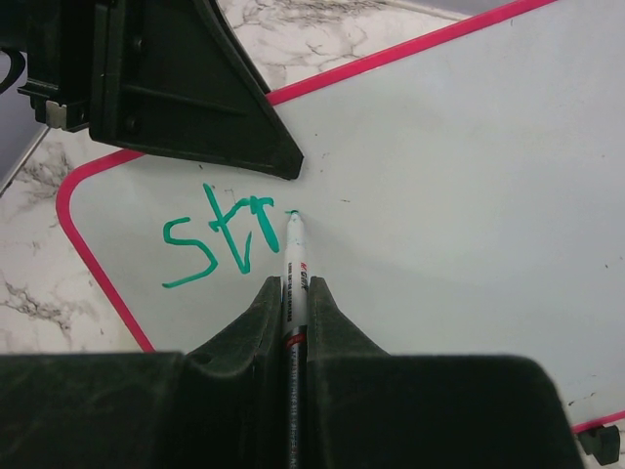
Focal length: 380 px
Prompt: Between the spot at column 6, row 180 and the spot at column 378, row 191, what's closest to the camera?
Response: The spot at column 378, row 191

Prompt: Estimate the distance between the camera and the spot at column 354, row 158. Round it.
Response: 18 cm

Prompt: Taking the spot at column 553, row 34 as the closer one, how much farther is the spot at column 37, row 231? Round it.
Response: 26 cm

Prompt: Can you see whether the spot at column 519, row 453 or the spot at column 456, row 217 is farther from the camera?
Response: The spot at column 456, row 217

